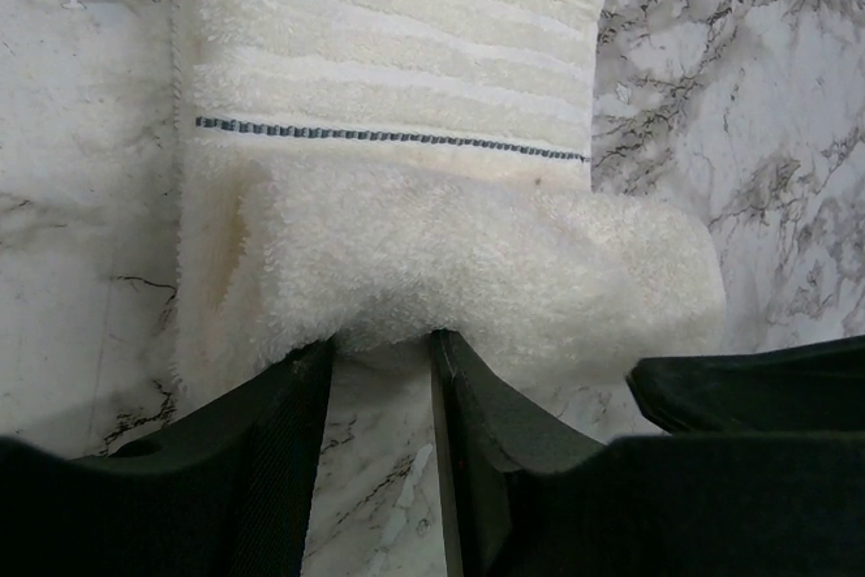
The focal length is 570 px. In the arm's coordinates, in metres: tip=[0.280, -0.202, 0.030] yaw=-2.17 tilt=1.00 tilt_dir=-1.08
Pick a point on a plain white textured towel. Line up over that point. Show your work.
Plain white textured towel: pixel (375, 239)
Going straight down, the gripper lands at: (378, 341)
Offset right in the image ≈ -0.014 m
Offset up in the image ≈ 0.026 m
Image right, in the arm's axes = (cos(yaw), sin(yaw)) = (cos(-2.17), sin(-2.17)) = (-0.564, -0.826)
Image up, in the arm's axes = (-sin(yaw), cos(yaw)) = (0.826, -0.564)
Move = offset right × image right + offset up × image up = -0.014 × (-0.564, -0.826) + 0.026 × (0.826, -0.564) = (0.029, -0.003) m
Target = tip + move = (0.280, -0.202) + (0.029, -0.003) = (0.309, -0.205) m
Distance to move = √(0.029² + (-0.003)²) = 0.029 m
Lined up already (within 0.02 m)? 0.029 ≥ 0.02, so no
